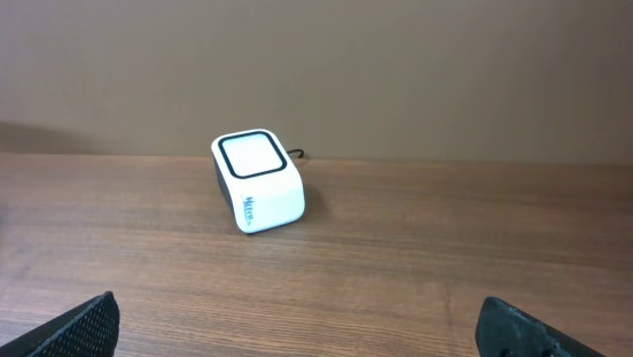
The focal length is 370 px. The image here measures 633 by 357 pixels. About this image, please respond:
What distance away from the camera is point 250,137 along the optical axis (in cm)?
49.5

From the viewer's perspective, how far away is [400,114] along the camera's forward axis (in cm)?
58.7

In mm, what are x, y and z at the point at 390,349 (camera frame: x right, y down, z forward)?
(59, 137, 300)

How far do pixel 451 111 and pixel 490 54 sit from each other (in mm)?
94

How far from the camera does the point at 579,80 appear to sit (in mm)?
533

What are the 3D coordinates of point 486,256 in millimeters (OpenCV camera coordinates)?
(179, 82, 400)

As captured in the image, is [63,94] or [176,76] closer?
[176,76]

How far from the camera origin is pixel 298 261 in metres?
0.400

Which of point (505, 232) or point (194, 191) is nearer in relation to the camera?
point (505, 232)

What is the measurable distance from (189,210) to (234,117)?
0.196 metres

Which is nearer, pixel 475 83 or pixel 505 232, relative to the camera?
pixel 505 232

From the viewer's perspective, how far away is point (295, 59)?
566 mm

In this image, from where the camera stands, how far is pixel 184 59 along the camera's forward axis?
586mm

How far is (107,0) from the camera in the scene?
0.556m

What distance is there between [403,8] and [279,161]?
273 mm

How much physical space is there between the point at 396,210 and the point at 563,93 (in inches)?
11.93

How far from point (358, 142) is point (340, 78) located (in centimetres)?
11.0

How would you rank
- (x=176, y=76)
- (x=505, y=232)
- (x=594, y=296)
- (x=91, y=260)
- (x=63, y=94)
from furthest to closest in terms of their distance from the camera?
1. (x=63, y=94)
2. (x=176, y=76)
3. (x=505, y=232)
4. (x=91, y=260)
5. (x=594, y=296)

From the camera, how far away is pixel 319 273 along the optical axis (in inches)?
15.04

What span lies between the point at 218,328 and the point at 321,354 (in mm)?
93

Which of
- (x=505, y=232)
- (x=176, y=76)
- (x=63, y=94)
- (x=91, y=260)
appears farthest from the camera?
(x=63, y=94)

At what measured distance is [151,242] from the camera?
1.426 ft

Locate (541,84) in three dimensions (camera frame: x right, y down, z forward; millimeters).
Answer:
(319, -134, 541)
